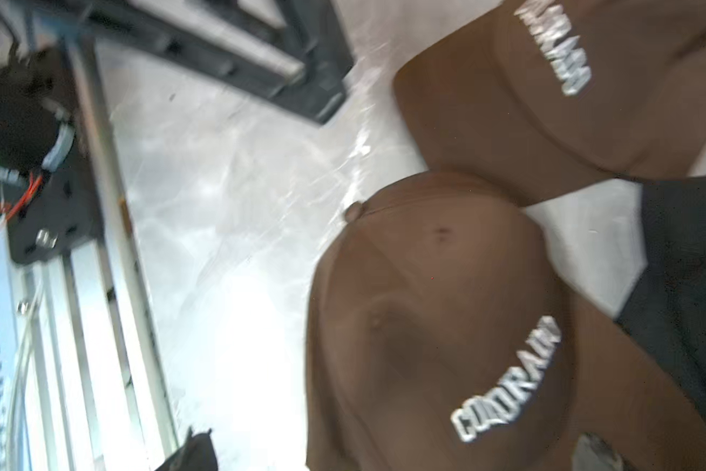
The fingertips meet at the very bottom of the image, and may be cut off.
Query: Sideways distance, fingertips to the brown COLORADO cap near (x=586, y=86)? [millimeters] Roughly is fine. Use signs: + is right.
Result: 124
Query: Checking: how far is the brown COLORADO cap near (x=586, y=86) from my camera right now? [millimeters] Roughly is fine.
Result: 238
